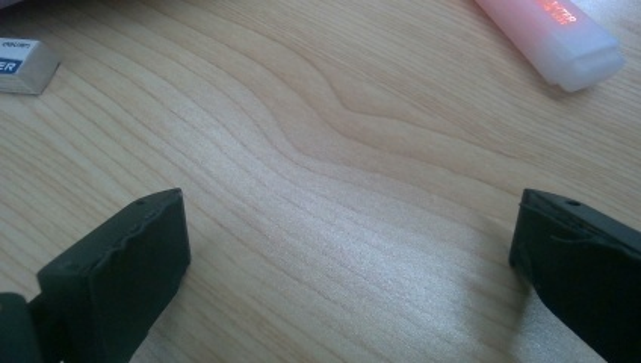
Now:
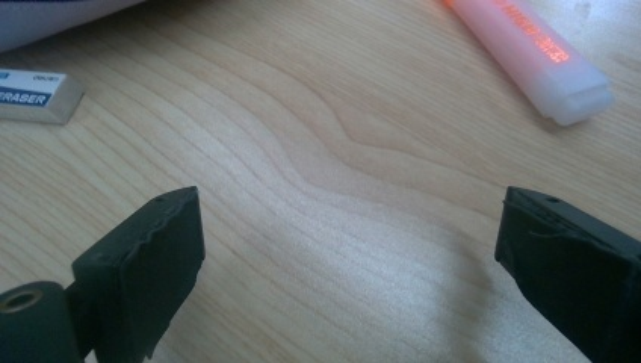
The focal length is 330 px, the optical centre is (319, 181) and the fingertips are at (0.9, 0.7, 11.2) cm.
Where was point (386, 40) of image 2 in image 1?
[382, 7]
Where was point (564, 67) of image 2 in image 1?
[571, 29]
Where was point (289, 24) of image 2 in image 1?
out of view
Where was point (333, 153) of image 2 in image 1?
[327, 122]
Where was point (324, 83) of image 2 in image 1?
[317, 52]
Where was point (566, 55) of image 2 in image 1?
[573, 16]
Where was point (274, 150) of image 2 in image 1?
[264, 120]
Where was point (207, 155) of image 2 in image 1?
[193, 125]
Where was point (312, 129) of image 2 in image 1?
[304, 98]
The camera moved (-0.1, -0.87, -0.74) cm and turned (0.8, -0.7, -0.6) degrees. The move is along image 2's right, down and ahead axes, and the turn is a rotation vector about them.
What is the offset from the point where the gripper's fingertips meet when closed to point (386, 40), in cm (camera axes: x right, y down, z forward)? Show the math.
Match in image 1: (382, 7)
Lens distortion: small
Without the rotation = (382, 7) rotated by (-0.8, 0.7, 0.6) degrees = (388, 13)
Shift in y = 13 − 40 = -27 px
Pixels from centre = 13 − 181 = -168 px
Depth = (focal length × move down − pixels from centre × move ahead) ÷ shift = (330 × (-0.87) − (-168) × (-0.74)) ÷ (-27) = (-287.1 − 124.32) ÷ (-27) = -411.42 ÷ (-27) = 15.2 cm
Right of the camera = (x − centre x) × depth ÷ focal length = (386 − 319) × 15.2 ÷ 330 = 3.1 cm
Down from the camera = (y − centre y) × depth ÷ focal length = (40 − 181) × 15.2 ÷ 330 = -6.5 cm
Offset = (right, down, depth) − fingertips = (3.1, -6.5, 15.2) − (0.9, 0.7, 11.2) = (2.2, -7.2, 4.0) cm
Between the fingers? no
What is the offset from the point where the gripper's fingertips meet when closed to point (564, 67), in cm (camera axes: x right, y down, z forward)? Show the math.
Match in image 1: (571, 29)
Lens distortion: small
Without the rotation = (571, 29) rotated by (-0.8, 0.7, 0.6) degrees = (577, 36)
Shift in y = 36 − 67 = -31 px
Pixels from centre = 36 − 181 = -145 px
Depth = (focal length × move down − pixels from centre × move ahead) ÷ shift = (330 × (-0.87) − (-145) × (-0.74)) ÷ (-31) = (-287.1 − 107.3) ÷ (-31) = -394.4 ÷ (-31) = 12.7 cm
Right of the camera = (x − centre x) × depth ÷ focal length = (564 − 319) × 12.7 ÷ 330 = 9.4 cm
Down from the camera = (y − centre y) × depth ÷ focal length = (67 − 181) × 12.7 ÷ 330 = -4.4 cm
Offset = (right, down, depth) − fingertips = (9.4, -4.4, 12.7) − (0.9, 0.7, 11.2) = (8.5, -5.1, 1.5) cm
Between the fingers? no
